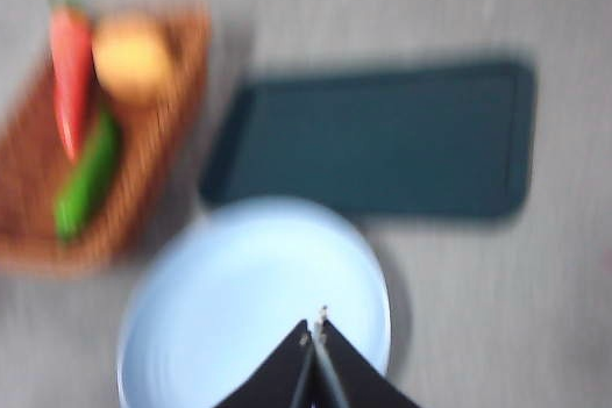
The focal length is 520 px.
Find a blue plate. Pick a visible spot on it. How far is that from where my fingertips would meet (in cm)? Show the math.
Where the fingertips would meet: pixel (313, 333), depth ≈ 13.4 cm
Blue plate: pixel (253, 303), depth ≈ 40.0 cm
Forward = object depth − fingertip depth = 40.0 − 13.4 = 26.6 cm
Right of the fingertips ≈ -4.7 cm
Down from the fingertips ≈ 2.9 cm
Total distance = √(forward² + right² + down²) = √(26.6² + (-4.7)² + 2.9²) = 27.2 cm
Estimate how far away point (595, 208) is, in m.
0.348
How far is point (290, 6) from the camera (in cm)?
56.2
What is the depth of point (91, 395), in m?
0.408
